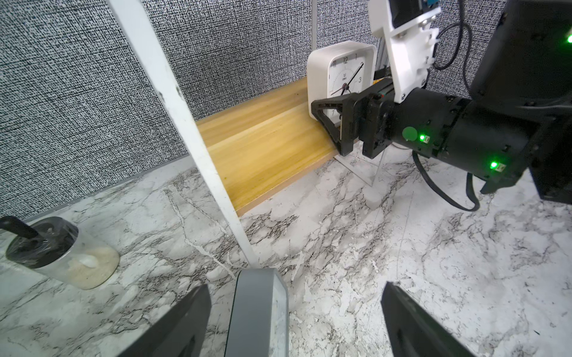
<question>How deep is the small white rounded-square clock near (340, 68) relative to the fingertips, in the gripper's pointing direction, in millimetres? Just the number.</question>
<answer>213</answer>
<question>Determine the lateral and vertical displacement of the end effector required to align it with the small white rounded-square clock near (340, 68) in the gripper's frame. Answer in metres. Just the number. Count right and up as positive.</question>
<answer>[0.059, 0.093]</answer>
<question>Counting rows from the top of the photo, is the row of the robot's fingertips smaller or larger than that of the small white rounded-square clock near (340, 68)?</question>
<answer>larger</answer>
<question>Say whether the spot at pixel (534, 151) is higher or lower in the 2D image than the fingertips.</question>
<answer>higher</answer>
